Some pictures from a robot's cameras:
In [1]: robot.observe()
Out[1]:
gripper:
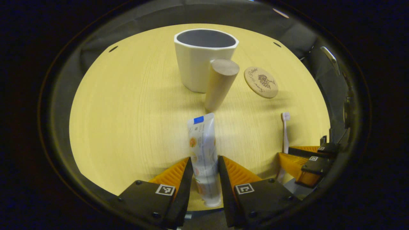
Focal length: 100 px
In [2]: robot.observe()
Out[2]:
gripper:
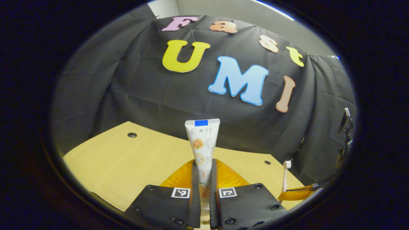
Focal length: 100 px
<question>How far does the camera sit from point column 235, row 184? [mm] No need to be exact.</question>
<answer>72</answer>
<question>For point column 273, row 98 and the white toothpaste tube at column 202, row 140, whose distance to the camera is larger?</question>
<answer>point column 273, row 98</answer>
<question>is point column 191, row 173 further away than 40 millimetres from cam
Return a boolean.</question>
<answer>True</answer>
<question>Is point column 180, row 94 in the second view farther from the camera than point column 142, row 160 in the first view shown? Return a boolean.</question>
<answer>True</answer>
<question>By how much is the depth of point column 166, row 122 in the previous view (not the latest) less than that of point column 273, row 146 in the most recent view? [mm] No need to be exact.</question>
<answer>458</answer>
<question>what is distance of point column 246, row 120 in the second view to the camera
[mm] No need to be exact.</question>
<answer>581</answer>
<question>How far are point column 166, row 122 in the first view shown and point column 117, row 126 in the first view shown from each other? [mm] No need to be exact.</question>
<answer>109</answer>
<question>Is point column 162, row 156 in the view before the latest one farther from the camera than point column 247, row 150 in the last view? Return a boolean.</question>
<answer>False</answer>
